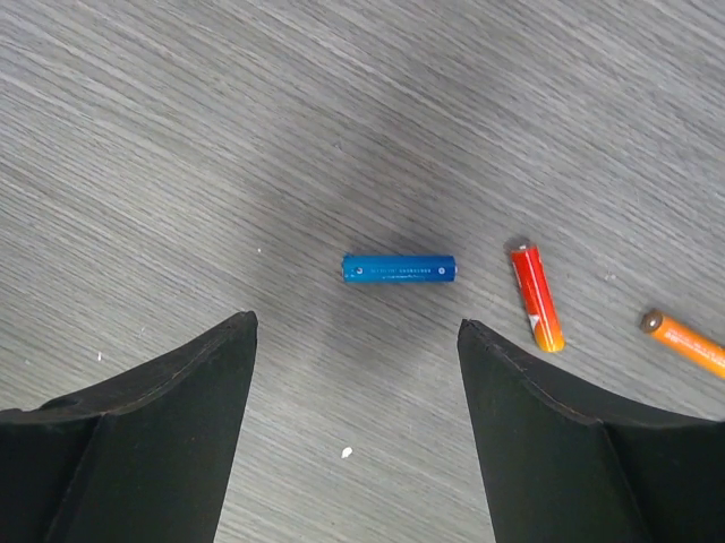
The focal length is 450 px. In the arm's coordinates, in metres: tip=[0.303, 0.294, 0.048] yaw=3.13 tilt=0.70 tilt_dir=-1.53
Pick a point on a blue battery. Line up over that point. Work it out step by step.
Blue battery: at (436, 268)
Going straight down, the gripper lands at: (360, 302)
Error right in the picture ≈ 0.029 m
Error up in the picture ≈ 0.015 m
Picture right, in the arm's axes = (cos(yaw), sin(yaw)) = (cos(3.13), sin(3.13)) = (-1.000, 0.012)
Picture up, in the arm's axes = (-sin(yaw), cos(yaw)) = (-0.012, -1.000)
Move = error right * picture right + error up * picture up = 0.029 * (-1.000, 0.012) + 0.015 * (-0.012, -1.000) = (-0.029, -0.015) m
Goal = tip + move = (0.303, 0.294) + (-0.029, -0.015) = (0.274, 0.279) m
Distance to move = sqrt((-0.029)^2 + (-0.015)^2) = 0.033 m
Lined up before moving (within 0.02 m)? 0.033 >= 0.02, so no
